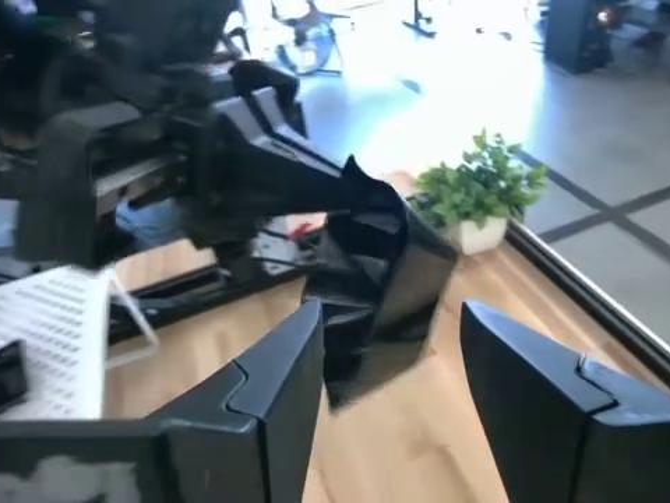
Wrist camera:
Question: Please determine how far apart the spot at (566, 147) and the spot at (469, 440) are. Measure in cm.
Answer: 240.9 centimeters

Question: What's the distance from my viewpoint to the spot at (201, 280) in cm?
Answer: 65.3 centimeters

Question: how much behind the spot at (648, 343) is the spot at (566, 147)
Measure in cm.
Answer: 195.4 centimeters

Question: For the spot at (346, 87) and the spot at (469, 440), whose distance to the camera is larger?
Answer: The spot at (346, 87)

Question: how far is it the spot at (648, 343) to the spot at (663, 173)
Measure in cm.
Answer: 211.2 centimeters

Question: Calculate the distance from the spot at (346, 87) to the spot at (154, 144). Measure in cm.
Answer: 360.0 centimeters

